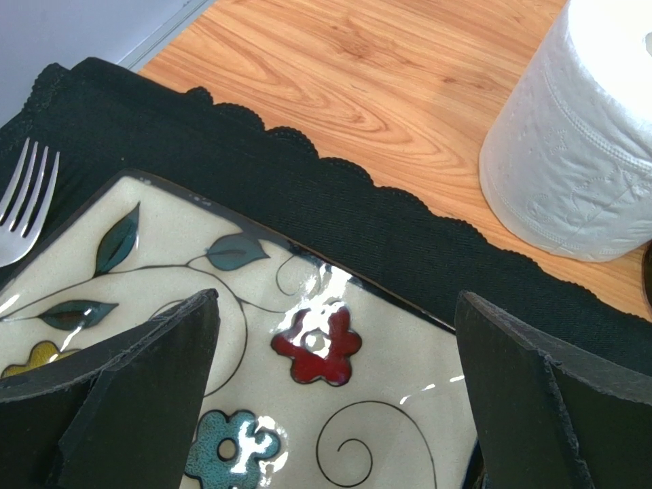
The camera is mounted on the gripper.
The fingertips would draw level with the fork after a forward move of 63 millimetres.
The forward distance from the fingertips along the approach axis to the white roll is 67 millimetres.
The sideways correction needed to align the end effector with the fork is 163 millimetres to the left.
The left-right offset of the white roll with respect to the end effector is 116 millimetres to the right.
